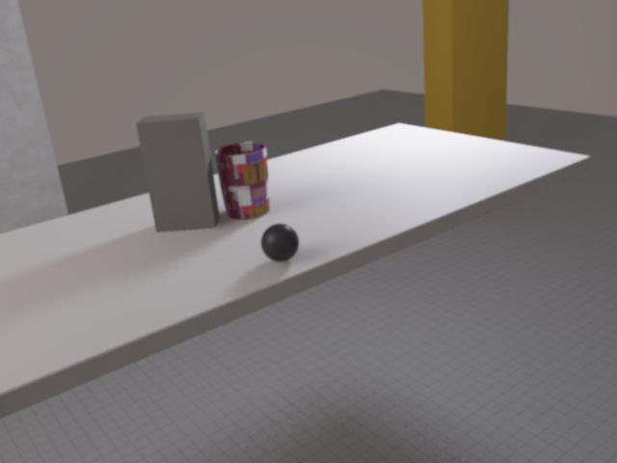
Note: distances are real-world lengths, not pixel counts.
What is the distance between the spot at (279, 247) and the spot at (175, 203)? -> 0.26 metres
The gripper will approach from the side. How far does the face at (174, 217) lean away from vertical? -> 0 deg
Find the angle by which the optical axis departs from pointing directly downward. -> 68 deg
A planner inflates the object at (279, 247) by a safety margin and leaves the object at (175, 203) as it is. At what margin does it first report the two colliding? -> 0.17 metres
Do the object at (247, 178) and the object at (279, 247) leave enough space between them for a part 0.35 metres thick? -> no
